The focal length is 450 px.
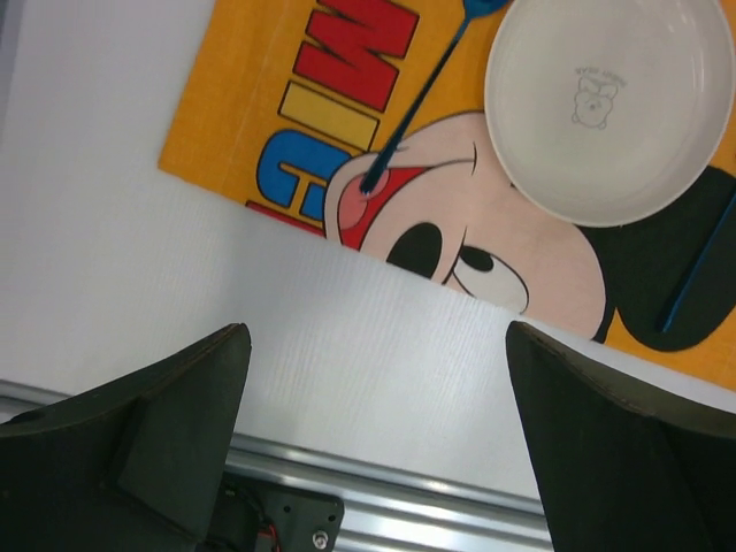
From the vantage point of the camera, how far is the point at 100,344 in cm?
35.2

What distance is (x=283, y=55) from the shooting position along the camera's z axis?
1.069 feet

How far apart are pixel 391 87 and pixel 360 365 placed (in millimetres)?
222

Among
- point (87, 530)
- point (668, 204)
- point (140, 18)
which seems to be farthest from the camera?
point (668, 204)

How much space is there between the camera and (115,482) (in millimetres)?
75

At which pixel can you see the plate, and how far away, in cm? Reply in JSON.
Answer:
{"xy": [610, 104], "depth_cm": 35.4}

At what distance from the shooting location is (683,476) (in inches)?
2.45

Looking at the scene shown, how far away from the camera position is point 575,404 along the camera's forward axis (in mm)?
96

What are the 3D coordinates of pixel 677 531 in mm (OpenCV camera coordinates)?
(46, 39, 67)

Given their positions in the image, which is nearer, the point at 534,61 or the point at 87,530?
the point at 87,530

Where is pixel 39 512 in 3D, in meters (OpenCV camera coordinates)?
(-0.046, 0.033, 0.062)

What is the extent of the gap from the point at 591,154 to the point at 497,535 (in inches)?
13.96

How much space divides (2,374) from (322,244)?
272mm

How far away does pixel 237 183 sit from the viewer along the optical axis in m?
0.339

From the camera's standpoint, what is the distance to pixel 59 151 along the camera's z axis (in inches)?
12.77

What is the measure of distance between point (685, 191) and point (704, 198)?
1.9cm

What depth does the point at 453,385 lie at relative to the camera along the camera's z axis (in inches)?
15.35

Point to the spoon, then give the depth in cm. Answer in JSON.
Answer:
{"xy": [420, 98], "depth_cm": 34.1}

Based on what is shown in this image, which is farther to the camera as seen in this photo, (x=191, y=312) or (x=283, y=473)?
(x=283, y=473)
